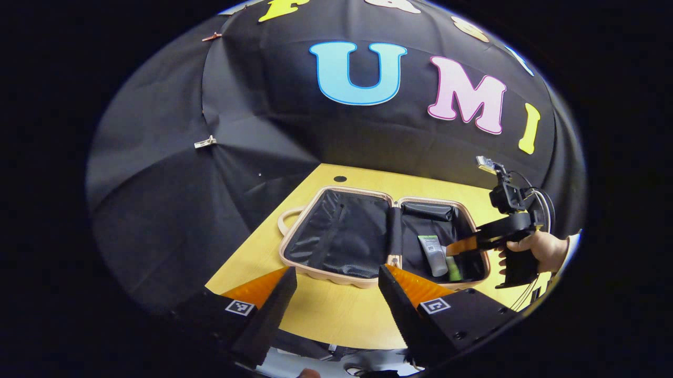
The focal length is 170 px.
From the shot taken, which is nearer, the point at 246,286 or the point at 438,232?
the point at 246,286

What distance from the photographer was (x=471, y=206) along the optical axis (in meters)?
0.524

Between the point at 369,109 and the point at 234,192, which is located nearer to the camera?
the point at 369,109

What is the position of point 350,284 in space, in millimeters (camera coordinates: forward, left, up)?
(305, -32, -221)

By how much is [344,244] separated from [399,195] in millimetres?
356

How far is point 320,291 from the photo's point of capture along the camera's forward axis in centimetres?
29.1

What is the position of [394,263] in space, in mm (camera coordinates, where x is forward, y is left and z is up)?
(281, -112, -155)

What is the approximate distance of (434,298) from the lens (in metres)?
0.070

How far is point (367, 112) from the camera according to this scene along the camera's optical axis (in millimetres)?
542

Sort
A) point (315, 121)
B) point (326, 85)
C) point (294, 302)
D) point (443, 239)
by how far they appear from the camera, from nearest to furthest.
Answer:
point (294, 302), point (443, 239), point (326, 85), point (315, 121)

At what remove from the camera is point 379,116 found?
21.46 inches

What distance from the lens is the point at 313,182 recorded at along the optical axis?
2.280ft

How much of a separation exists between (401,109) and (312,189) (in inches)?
19.01

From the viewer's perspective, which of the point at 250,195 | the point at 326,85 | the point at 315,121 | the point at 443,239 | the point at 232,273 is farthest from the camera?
the point at 250,195

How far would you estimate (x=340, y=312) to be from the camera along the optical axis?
9.77 inches

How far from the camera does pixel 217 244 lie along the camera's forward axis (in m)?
0.608

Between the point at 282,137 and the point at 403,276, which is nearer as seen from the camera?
the point at 403,276

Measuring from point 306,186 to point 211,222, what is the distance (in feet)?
1.555

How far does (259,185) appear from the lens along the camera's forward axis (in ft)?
2.519

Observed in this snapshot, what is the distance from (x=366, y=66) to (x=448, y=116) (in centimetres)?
35.5

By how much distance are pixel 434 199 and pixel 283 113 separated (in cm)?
69.9

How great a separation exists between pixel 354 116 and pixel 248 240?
59.5cm

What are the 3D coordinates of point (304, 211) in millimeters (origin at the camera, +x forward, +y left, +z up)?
(428, 80, -57)
